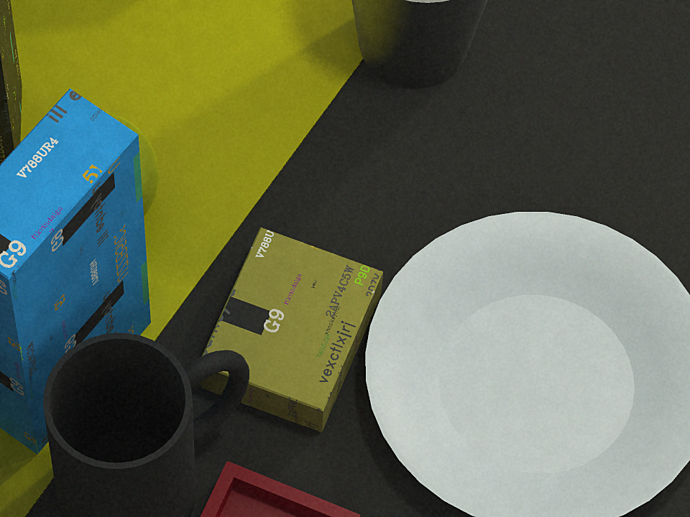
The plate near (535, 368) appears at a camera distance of 1.45 m.
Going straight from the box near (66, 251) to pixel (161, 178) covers 0.21 m.
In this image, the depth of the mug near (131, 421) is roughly 1.41 m.
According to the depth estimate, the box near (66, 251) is 1.29 m from the camera.
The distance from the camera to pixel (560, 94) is 1.52 m.
